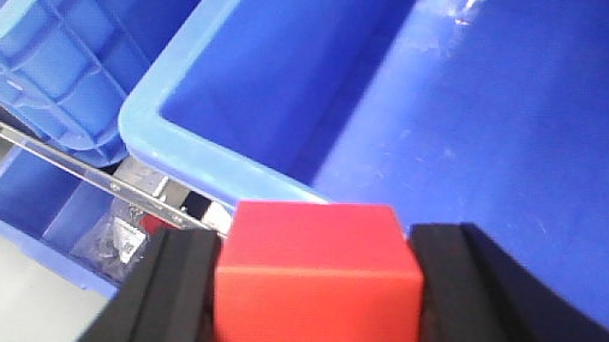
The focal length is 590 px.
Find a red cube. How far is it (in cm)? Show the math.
Pixel: (316, 317)
Endpoints: (215, 307), (419, 307)
Apparent span = 419 - 215 = 204 px
Physical span ≈ 3.1 cm
Depth = focal length × physical span / apparent span = 590 × 3.1 / 204 = 9.0 cm
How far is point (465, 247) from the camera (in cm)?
9.6
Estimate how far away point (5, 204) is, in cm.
100.4
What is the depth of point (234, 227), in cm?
10.4
